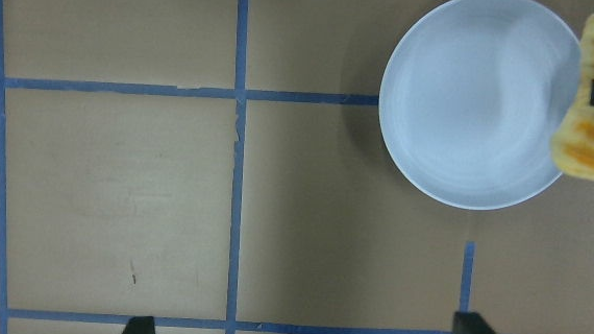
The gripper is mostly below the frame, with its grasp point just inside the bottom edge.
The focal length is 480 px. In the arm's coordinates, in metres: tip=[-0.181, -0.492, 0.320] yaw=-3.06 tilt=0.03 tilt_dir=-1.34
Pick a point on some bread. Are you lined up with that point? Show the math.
Bread: pixel (571, 144)
Where the gripper would land: (280, 181)
Offset right in the image: about 0.212 m
Offset up in the image: about 0.042 m
Image right, in the arm's axes = (cos(yaw), sin(yaw)) = (cos(-3.06), sin(-3.06)) = (-0.997, -0.082)
Image up, in the arm's axes = (-sin(yaw), cos(yaw)) = (0.082, -0.997)
Move = offset right * image right + offset up * image up = 0.212 * (-0.997, -0.082) + 0.042 * (0.082, -0.997) = (-0.208, -0.059) m
New position = tip + move = (-0.181, -0.492) + (-0.208, -0.059) = (-0.389, -0.551) m
Length of the move = sqrt((-0.208)^2 + (-0.059)^2) = 0.216 m
Lined up (within 0.02 m)? 0.216 >= 0.02, so no
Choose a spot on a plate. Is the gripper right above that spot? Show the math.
Plate: pixel (479, 86)
Where the gripper would land: (280, 181)
Offset right in the image: about 0.199 m
Offset up in the image: about 0.092 m
Image right, in the arm's axes = (cos(yaw), sin(yaw)) = (cos(-3.06), sin(-3.06)) = (-0.997, -0.082)
Image up, in the arm's axes = (-sin(yaw), cos(yaw)) = (0.082, -0.997)
Move = offset right * image right + offset up * image up = 0.199 * (-0.997, -0.082) + 0.092 * (0.082, -0.997) = (-0.191, -0.108) m
New position = tip + move = (-0.181, -0.492) + (-0.191, -0.108) = (-0.372, -0.600) m
Length of the move = sqrt((-0.191)^2 + (-0.108)^2) = 0.219 m
Lined up (within 0.02 m)? 0.219 >= 0.02, so no
